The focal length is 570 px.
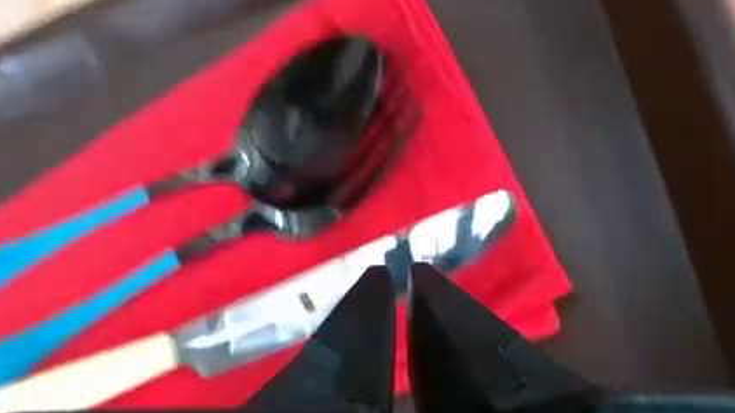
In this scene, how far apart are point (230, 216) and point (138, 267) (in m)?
0.039

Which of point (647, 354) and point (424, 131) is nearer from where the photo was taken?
point (647, 354)

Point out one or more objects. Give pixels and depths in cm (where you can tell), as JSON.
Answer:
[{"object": "red napkin", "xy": [471, 284]}, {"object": "cream handle", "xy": [37, 387], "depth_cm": 18.3}]

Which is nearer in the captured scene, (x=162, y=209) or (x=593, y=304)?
(x=593, y=304)

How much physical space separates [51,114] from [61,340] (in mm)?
97

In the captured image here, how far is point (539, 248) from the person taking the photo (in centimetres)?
14.3

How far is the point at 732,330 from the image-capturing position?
0.129m

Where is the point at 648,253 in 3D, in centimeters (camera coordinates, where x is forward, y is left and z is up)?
(14.0, -6.8, -1.1)

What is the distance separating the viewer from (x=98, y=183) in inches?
7.89

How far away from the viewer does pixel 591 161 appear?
0.149 meters

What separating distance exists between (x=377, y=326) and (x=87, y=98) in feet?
0.640

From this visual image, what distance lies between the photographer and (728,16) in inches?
5.27

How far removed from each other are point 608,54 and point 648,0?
16 mm

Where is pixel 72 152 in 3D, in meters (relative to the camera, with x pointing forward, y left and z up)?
(0.218, 0.118, 0.022)

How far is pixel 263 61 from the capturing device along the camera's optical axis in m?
0.185

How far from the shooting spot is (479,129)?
0.154 meters

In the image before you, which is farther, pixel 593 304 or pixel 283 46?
pixel 283 46

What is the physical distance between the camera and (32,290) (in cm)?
20.0
